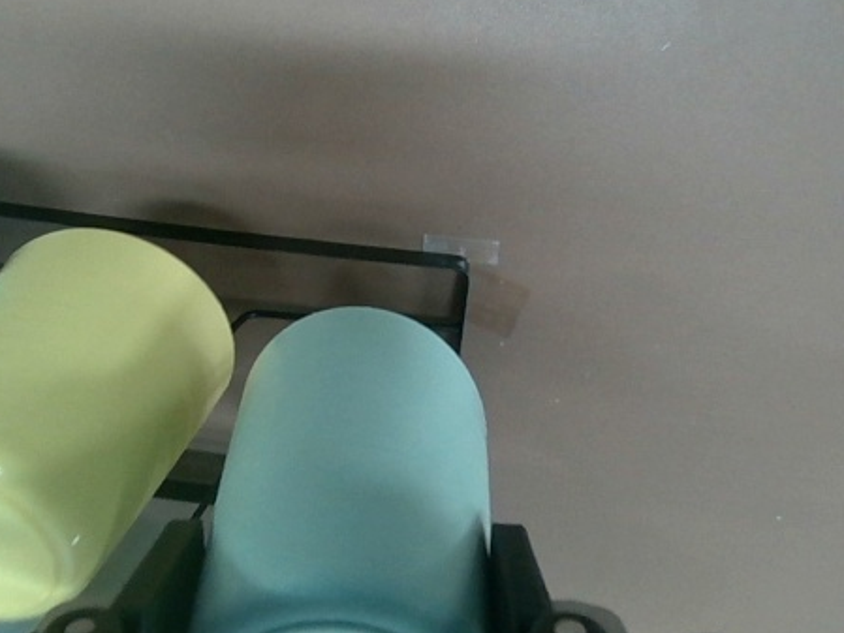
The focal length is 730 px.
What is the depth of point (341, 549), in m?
0.122
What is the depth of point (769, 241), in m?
0.282
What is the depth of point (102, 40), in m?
0.266
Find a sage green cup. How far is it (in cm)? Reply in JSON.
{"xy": [341, 538], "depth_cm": 12.3}
